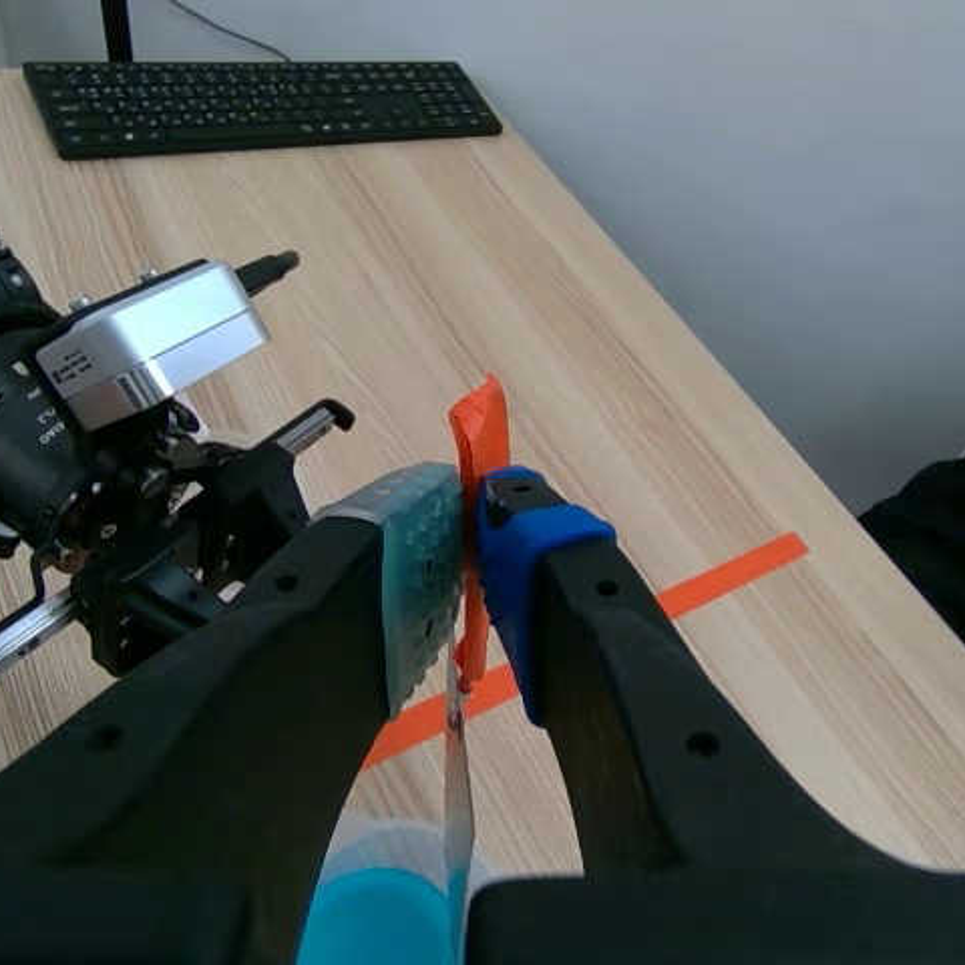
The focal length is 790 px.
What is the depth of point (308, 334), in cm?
57.1
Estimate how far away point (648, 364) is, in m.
0.660
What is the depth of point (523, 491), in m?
0.116
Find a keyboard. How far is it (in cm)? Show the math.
Position in the image: (254, 101)
Edges: (39, 110), (491, 110)
Size in pixels = 491 - 39 = 452 px
Real size ≈ 40.8 cm
Distance = focal length × real size / size in pixels = 790 × 40.8 / 452 = 71.3 cm
